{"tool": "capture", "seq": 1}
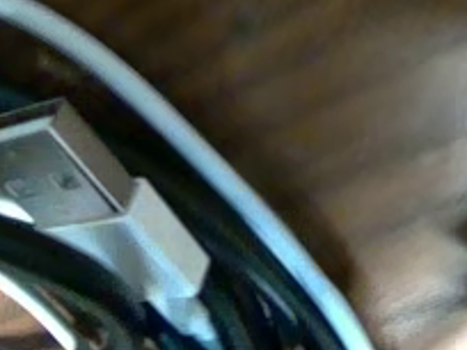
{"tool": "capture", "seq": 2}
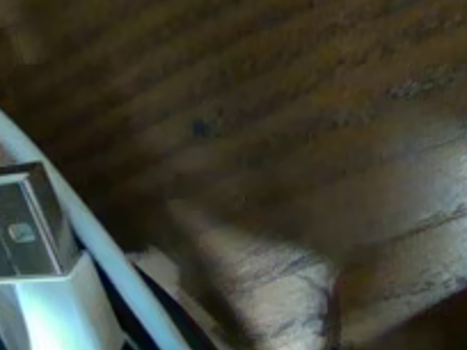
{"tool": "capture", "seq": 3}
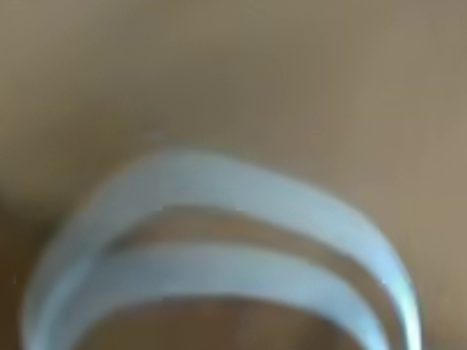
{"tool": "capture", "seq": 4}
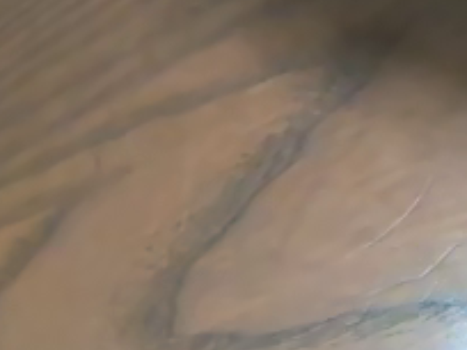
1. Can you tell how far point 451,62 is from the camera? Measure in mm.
About 161 millimeters.
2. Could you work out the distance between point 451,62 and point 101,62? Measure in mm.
About 99 millimeters.
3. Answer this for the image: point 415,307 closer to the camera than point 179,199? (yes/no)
Yes.
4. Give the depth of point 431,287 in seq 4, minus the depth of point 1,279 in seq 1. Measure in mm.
61 millimeters.
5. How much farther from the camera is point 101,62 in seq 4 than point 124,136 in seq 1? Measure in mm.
123 millimeters.
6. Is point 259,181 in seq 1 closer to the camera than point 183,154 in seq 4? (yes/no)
Yes.
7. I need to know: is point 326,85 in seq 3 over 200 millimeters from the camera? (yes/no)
No.
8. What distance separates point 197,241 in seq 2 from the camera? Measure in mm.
About 93 millimeters.
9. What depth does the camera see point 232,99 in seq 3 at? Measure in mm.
About 161 millimeters.
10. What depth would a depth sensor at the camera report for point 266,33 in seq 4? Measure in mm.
About 183 millimeters.
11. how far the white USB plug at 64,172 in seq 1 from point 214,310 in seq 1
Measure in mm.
About 27 millimeters.
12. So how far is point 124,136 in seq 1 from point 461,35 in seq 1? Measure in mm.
About 40 millimeters.
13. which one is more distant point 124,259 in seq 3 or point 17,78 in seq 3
Point 124,259 in seq 3.
